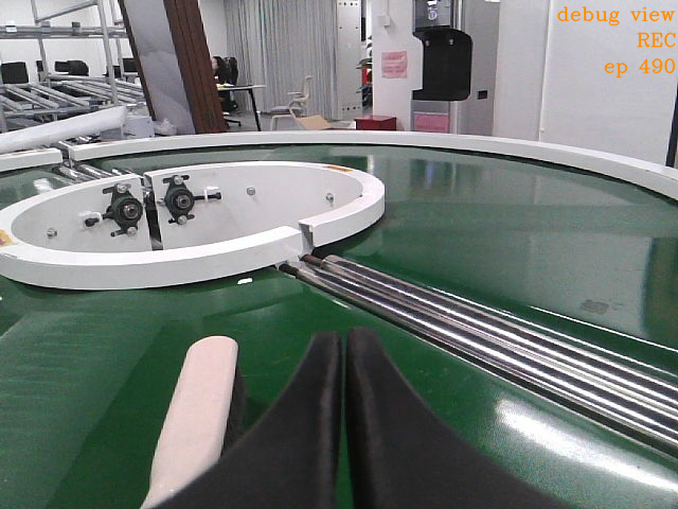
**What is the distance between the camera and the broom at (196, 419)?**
30.9 centimetres.

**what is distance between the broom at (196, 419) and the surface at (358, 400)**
24.7 centimetres.

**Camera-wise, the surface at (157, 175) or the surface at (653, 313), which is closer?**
The surface at (653, 313).

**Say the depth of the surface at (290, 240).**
68.2 centimetres.

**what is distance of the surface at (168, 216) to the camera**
112.2 centimetres.

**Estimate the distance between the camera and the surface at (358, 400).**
9.3 centimetres.

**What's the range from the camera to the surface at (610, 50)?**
313.8 centimetres.

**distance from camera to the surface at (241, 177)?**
116.0 centimetres.

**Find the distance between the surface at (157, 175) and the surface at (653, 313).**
92.0 centimetres.

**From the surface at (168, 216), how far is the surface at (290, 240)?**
53.6 centimetres.

